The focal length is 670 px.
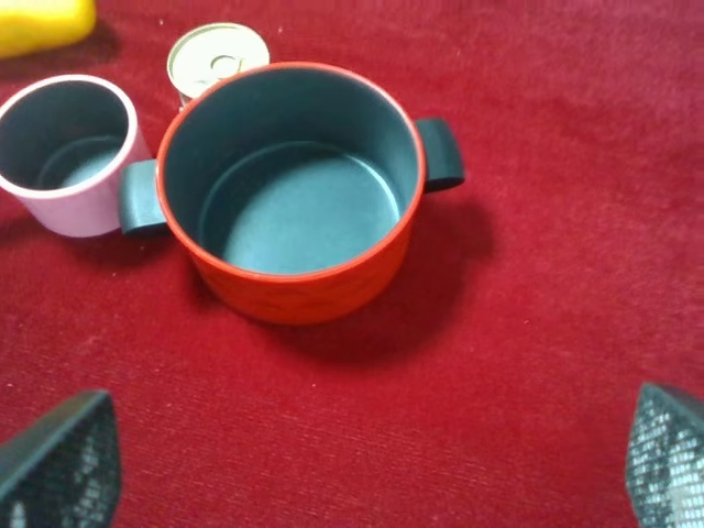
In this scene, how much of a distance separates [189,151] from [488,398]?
0.22m

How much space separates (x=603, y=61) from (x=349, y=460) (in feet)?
1.10

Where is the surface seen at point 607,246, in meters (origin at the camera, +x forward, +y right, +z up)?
(0.415, 0.156, 0.012)

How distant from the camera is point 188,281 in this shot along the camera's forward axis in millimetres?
403

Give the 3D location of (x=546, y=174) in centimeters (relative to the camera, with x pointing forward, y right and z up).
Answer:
(43.9, 12.5, 6.0)

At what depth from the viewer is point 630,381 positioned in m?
0.38

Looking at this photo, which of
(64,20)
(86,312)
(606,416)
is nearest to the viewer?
(606,416)

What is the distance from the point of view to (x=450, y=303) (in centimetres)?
39.7

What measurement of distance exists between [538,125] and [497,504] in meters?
0.25

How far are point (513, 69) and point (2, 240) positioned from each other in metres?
0.36

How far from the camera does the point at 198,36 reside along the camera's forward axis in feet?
1.48

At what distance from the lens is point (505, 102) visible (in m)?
0.47

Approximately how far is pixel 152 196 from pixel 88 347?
0.10m

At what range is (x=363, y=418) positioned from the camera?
1.197ft

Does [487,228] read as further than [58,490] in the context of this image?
Yes

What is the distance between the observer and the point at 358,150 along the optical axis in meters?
0.43

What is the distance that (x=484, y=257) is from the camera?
41.1 cm

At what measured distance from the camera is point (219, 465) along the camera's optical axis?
35.3 cm

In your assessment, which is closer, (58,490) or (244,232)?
(58,490)

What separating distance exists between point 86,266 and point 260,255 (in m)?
0.10

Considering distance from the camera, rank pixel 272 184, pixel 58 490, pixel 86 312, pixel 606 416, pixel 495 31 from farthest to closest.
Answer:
pixel 495 31 → pixel 272 184 → pixel 86 312 → pixel 606 416 → pixel 58 490

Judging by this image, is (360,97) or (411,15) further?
(411,15)

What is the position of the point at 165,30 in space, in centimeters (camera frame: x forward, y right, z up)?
(49.7, -13.9, 17.3)
